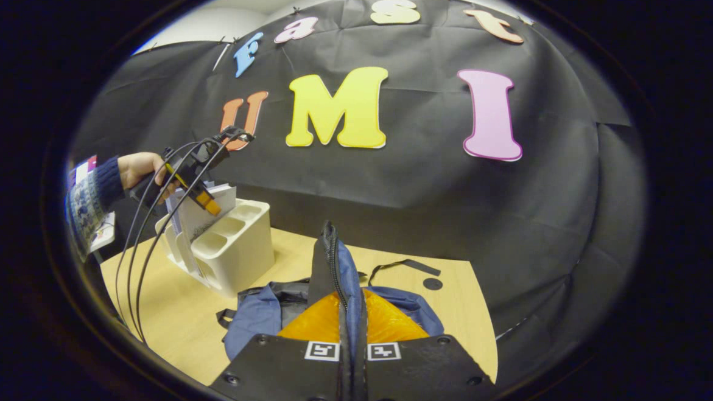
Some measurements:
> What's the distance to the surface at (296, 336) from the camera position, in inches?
From the viewpoint of this photo, the surface at (296, 336) is 2.8 in away.
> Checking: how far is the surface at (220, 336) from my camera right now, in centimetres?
Seen from the camera, the surface at (220, 336) lies at a depth of 22.3 cm.
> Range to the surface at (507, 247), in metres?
The surface at (507, 247) lies at roughly 0.446 m from the camera.
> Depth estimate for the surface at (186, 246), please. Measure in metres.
From the lens, the surface at (186, 246) is about 0.341 m away.
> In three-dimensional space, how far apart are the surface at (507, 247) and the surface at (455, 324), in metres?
Going straight from the surface at (507, 247) to the surface at (455, 324) covers 0.308 m.
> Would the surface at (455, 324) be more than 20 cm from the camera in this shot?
Yes.
